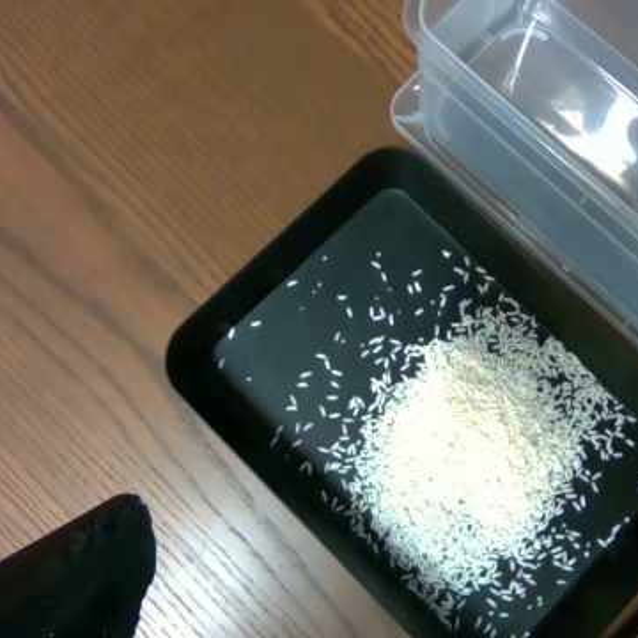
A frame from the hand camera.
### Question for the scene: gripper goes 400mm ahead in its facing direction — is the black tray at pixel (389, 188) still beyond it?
No.

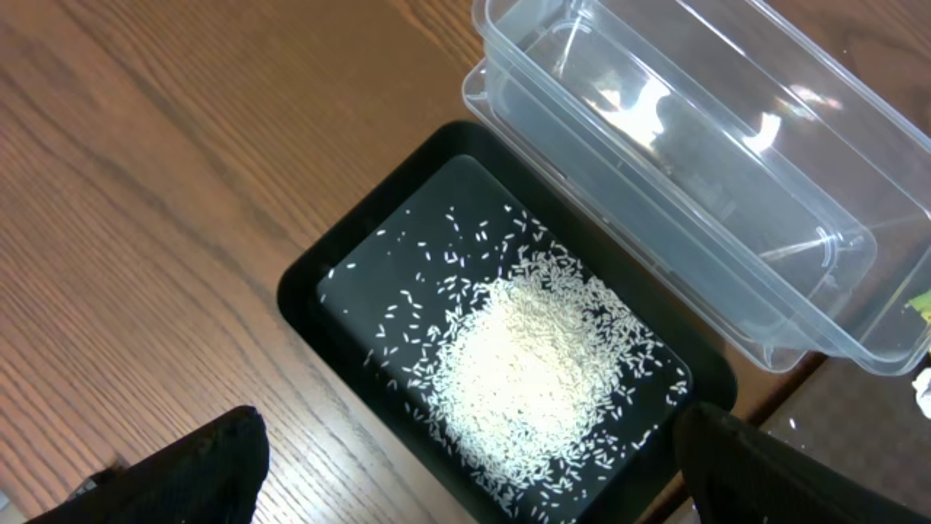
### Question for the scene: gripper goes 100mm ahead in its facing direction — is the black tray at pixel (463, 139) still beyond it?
Yes.

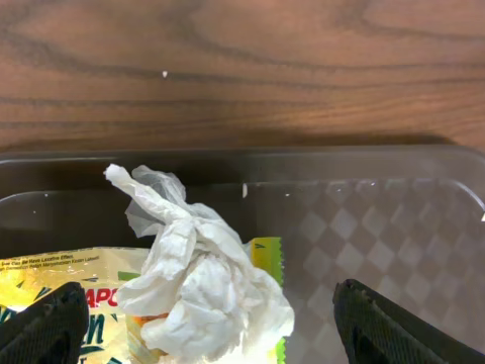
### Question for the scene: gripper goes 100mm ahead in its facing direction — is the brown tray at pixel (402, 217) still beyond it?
No.

